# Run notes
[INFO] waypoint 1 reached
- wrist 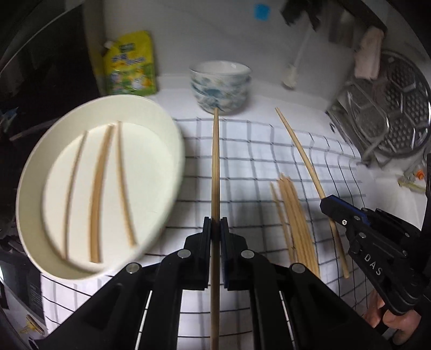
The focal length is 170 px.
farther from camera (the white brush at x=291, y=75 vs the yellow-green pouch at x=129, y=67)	The white brush.
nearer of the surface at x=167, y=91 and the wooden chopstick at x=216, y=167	The wooden chopstick at x=216, y=167.
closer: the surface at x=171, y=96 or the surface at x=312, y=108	The surface at x=171, y=96.
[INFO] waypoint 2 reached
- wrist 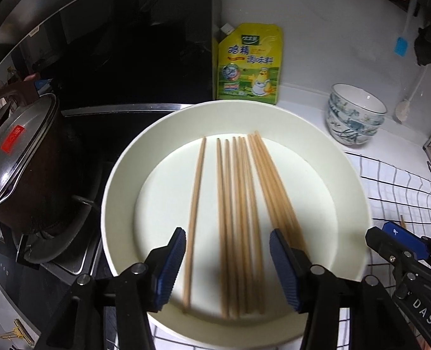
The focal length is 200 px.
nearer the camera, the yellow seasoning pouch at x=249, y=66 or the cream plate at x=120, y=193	The cream plate.
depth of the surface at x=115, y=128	0.359 metres.
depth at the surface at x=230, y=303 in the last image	0.166 metres.
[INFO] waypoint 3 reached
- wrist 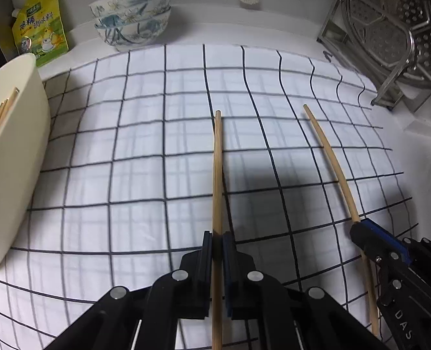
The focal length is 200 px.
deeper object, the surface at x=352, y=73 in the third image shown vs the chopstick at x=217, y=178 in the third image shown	The surface at x=352, y=73 in the third image shown.
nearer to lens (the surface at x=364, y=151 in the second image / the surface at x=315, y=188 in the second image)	The surface at x=315, y=188 in the second image.
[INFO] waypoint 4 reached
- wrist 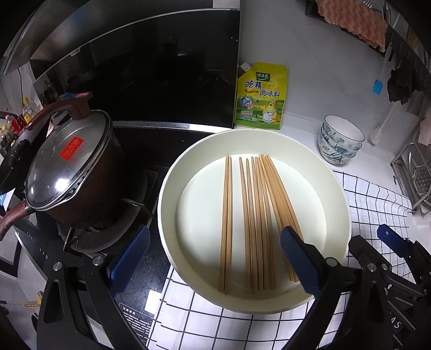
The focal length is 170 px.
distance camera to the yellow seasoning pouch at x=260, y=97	0.364 metres.
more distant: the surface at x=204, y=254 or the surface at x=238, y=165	The surface at x=238, y=165.
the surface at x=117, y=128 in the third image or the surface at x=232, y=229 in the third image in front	The surface at x=232, y=229 in the third image.
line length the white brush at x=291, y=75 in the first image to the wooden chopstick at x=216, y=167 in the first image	0.385 metres.
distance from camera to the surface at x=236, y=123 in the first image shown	0.296 metres.
